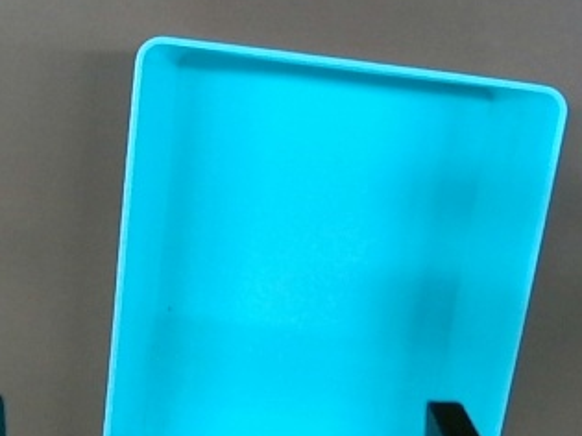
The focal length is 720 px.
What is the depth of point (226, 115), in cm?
48.7
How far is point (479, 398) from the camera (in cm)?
43.6
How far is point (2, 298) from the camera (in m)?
0.51
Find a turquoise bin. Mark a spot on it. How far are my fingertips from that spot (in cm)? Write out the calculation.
Where the fingertips would meet: at (221, 416), depth: about 16.4 cm
Turquoise bin: at (331, 228), depth: about 49.8 cm
Forward = object depth - fingertip depth = 49.8 - 16.4 = 33.4 cm
Right of the fingertips: about 5.4 cm
Down from the fingertips: about -1.0 cm
Total distance = sqrt(forward^2 + right^2 + down^2) = sqrt(33.4^2 + 5.4^2 + (-1.0)^2) = 33.8 cm
